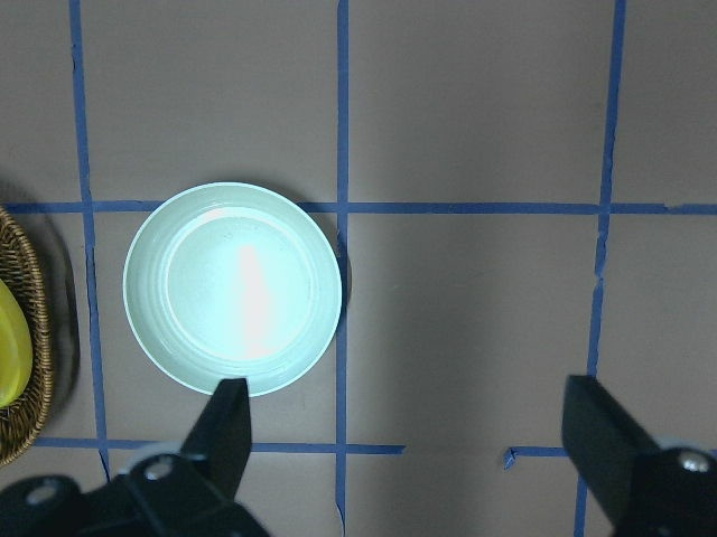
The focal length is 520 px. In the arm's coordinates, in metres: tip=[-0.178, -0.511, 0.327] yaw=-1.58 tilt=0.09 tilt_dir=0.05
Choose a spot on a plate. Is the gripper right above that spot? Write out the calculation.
Plate: at (232, 280)
Going straight down, the gripper lands at: (390, 265)
Offset right in the image: about -0.147 m
Offset up in the image: about -0.012 m
Image right, in the arm's axes = (cos(yaw), sin(yaw)) = (cos(-1.58), sin(-1.58)) = (-0.009, -1.000)
Image up, in the arm's axes = (-sin(yaw), cos(yaw)) = (1.000, -0.009)
Move = offset right * image right + offset up * image up = -0.147 * (-0.009, -1.000) + (-0.012) * (1.000, -0.009) = (-0.011, 0.147) m
Target = tip + move = (-0.178, -0.511) + (-0.011, 0.147) = (-0.189, -0.364) m
Distance to move = sqrt((-0.011)^2 + 0.147^2) = 0.147 m
Lined up (within 0.02 m)? 0.147 >= 0.02, so no
